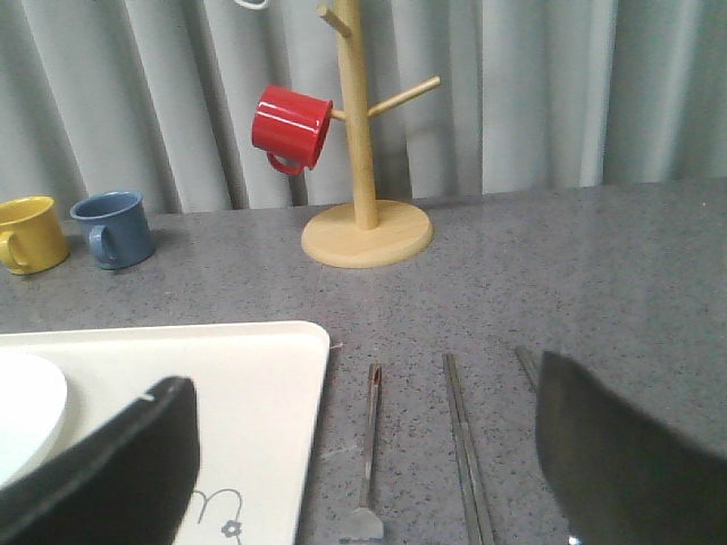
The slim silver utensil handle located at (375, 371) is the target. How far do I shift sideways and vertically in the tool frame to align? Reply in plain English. Shift 0.3 inches right and 6.3 inches down.
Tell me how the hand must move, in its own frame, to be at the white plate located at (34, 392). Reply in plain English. It's 10.1 inches left, 7.0 inches down and 10.7 inches forward in the gripper's frame.
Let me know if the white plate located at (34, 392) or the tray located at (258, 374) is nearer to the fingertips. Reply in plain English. Nearer: the tray
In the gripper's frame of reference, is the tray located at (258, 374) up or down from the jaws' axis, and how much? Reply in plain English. In the end effector's frame, the vertical correction needed to align with the tray located at (258, 374) is 6.6 inches down.
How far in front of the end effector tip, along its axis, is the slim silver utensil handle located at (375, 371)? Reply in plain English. Approx. 10.8 inches.
